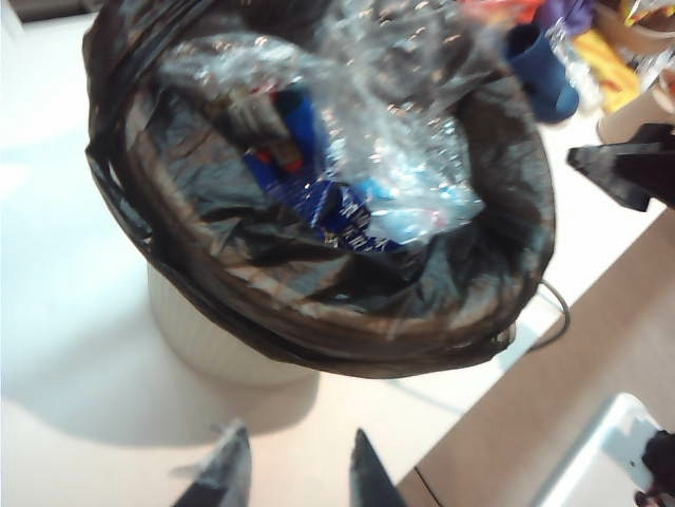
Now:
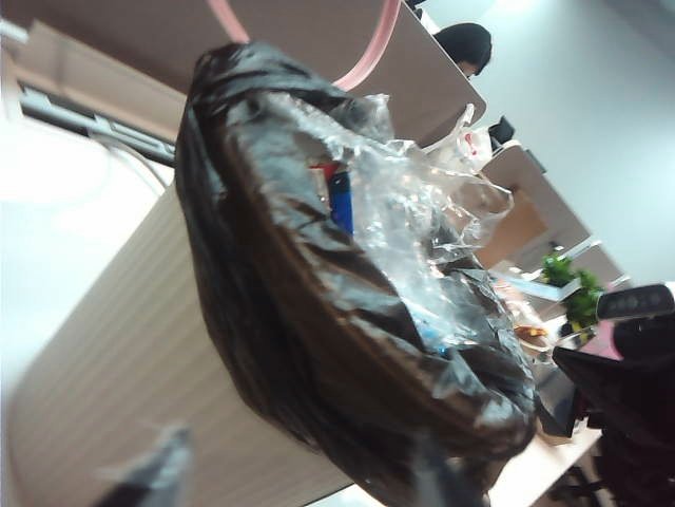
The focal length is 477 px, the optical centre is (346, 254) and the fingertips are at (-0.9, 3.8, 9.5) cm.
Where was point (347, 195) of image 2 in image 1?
[303, 106]
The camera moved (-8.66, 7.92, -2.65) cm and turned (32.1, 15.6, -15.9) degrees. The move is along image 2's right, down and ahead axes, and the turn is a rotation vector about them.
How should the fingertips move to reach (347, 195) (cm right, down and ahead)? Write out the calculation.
In image 1: (303, 106)
Lens distortion: small
Corrected for the turn = (303, 106) rotated by (-32.1, -15.6, 15.9) degrees = (172, 352)
Shift in x = 172 - 347 = -175 px
Pixels from centre = 172 - 346 = -174 px
Depth = (focal length * move right - pixels from centre * move ahead) / shift = (477 * (-8.66) - (-174) * (-2.65)) / (-175) = (-4130.82 - 461.1) / (-175) = -4591.92 / (-175) = 26.2 cm
Right of the camera = (x - centre x) * depth / focal length = (347 - 346) * 26.2 / 477 = 0.1 cm
Down from the camera = (y - centre y) * depth / focal length = (195 - 254) * 26.2 / 477 = -3.2 cm
From the fingertips = (right, down, depth) - fingertips = (0.1, -3.2, 26.2) - (-0.9, 3.8, 9.5) = (1.0, -7.0, 16.7) cm
Between the fingers? no
